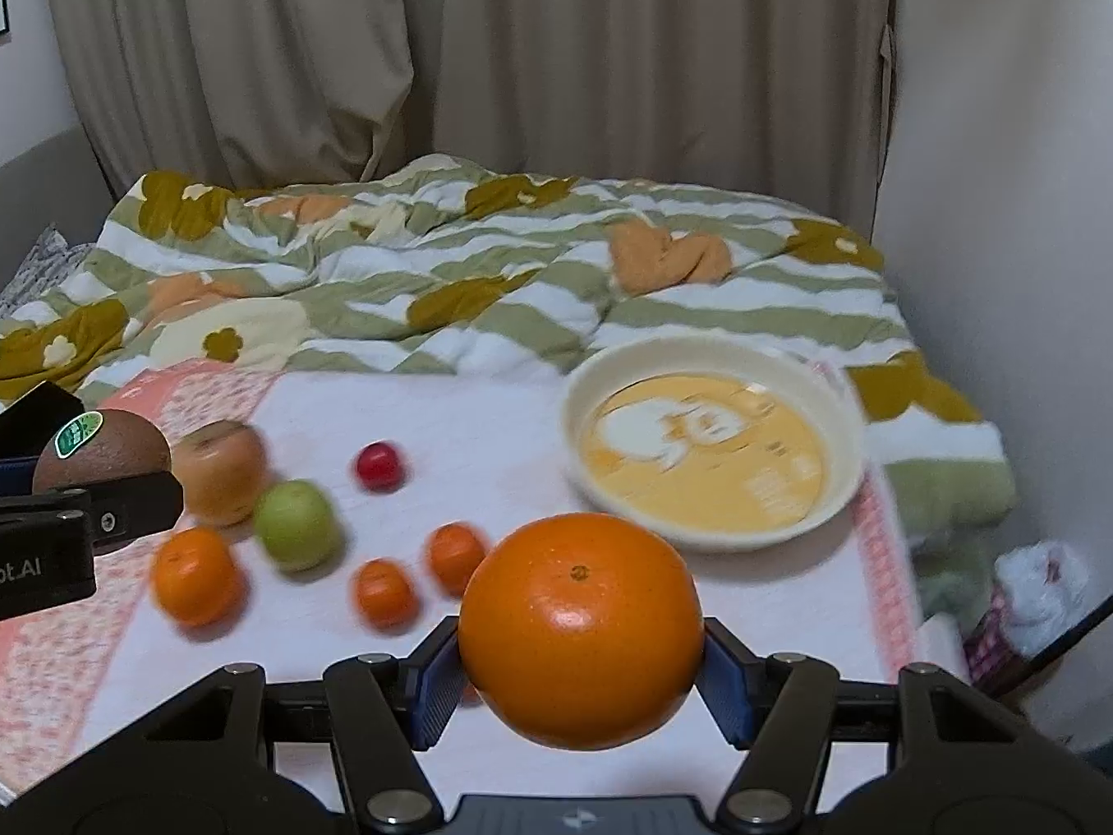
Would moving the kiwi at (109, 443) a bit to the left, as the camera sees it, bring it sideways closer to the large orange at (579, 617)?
No.
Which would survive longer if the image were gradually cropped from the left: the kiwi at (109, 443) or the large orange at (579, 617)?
The large orange.
